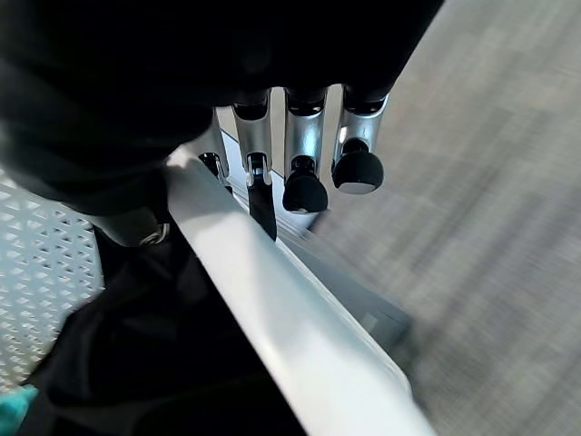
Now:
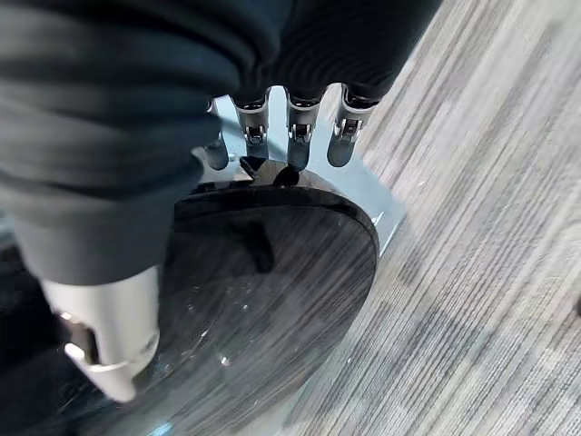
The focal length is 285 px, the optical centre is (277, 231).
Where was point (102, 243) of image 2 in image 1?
on the gripper
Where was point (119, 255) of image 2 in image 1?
on the gripper
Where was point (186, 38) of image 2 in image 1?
on the gripper
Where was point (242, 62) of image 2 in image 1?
on the gripper
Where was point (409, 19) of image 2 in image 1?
on the gripper
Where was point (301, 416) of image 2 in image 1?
out of view
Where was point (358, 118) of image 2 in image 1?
on the gripper
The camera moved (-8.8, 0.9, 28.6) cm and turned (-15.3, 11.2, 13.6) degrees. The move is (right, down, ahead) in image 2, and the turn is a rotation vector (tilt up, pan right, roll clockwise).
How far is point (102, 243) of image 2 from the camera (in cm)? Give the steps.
Same point in image 1: it moves with the camera, so can't triangulate
Depth by eye ≈ 5.4 cm
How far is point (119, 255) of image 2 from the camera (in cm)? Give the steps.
Same point in image 1: it moves with the camera, so can't triangulate
Depth by eye ≈ 5.9 cm
